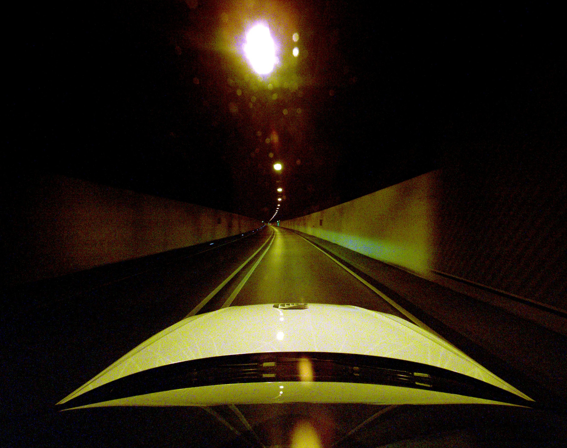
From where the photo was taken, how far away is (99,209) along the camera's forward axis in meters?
6.92

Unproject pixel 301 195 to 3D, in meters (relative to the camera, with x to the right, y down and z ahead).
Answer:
(1.65, -3.23, 25.05)

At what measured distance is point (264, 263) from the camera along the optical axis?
8.25 metres

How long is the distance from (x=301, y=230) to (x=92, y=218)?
30.6 metres

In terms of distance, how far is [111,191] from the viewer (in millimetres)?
7412

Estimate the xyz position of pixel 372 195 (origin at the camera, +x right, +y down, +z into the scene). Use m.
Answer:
(3.43, -1.07, 8.53)

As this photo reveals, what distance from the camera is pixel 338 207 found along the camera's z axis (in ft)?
45.8

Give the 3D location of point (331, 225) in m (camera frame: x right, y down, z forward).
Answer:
(3.29, 0.19, 15.78)

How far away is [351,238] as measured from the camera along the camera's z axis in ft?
36.0

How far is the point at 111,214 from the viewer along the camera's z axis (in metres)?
7.44

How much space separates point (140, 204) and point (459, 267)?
35.3 ft

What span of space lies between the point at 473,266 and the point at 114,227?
33.6 feet

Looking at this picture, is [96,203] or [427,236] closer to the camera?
[427,236]

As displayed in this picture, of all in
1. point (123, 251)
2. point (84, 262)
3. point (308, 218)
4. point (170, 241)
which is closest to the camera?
point (84, 262)

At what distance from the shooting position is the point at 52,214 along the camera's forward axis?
218 inches

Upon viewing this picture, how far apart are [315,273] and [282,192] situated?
17.5 meters

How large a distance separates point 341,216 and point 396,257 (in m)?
6.65

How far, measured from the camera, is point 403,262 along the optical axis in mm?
6168

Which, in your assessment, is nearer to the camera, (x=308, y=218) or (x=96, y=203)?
(x=96, y=203)

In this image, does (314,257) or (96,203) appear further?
(314,257)

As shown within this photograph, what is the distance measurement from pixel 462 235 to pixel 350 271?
3.20 meters

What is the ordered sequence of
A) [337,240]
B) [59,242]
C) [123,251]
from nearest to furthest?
1. [59,242]
2. [123,251]
3. [337,240]

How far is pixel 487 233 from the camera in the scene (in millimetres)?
3539
